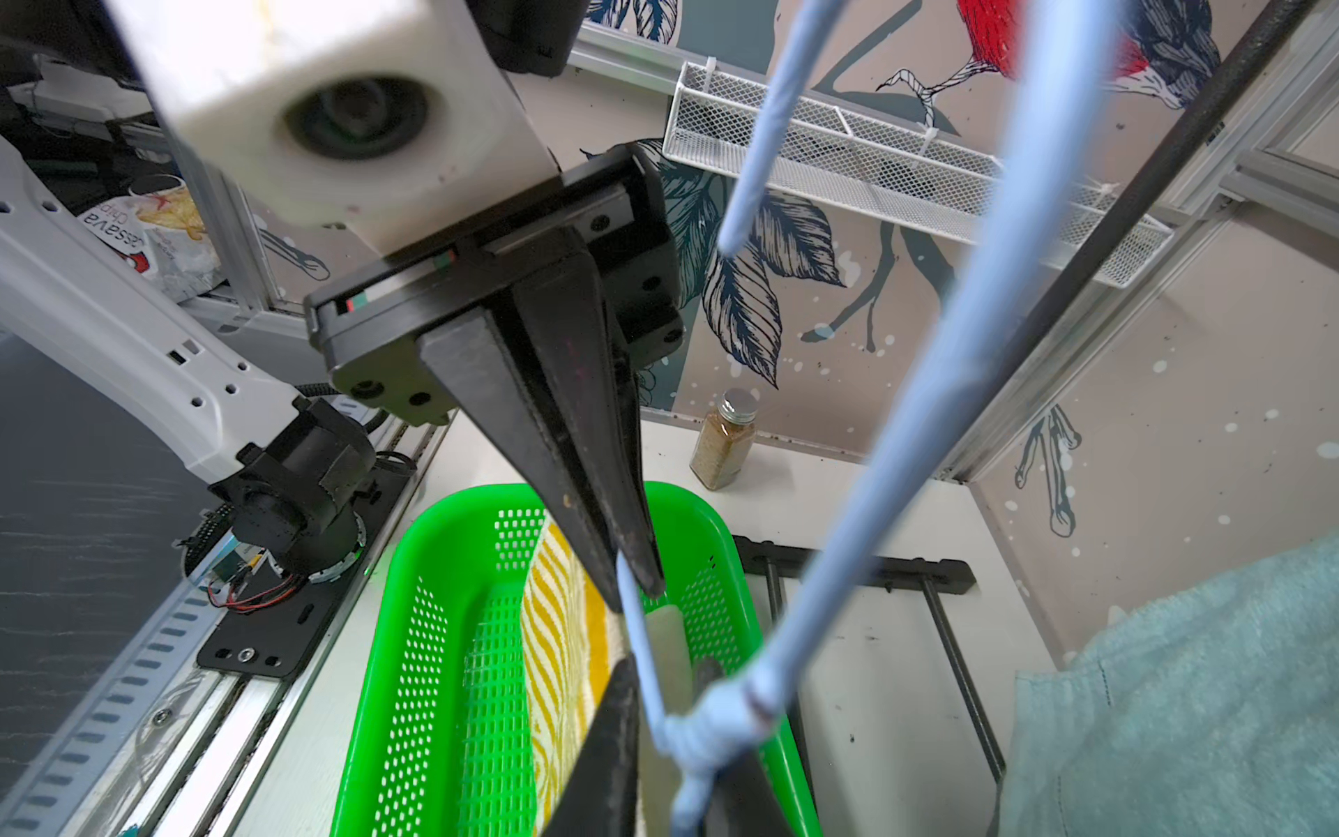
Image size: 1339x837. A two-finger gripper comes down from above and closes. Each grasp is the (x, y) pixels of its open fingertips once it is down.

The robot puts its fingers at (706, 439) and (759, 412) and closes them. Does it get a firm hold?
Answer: Yes

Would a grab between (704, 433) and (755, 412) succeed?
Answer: Yes

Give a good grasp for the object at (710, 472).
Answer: [[702, 402], [761, 442]]

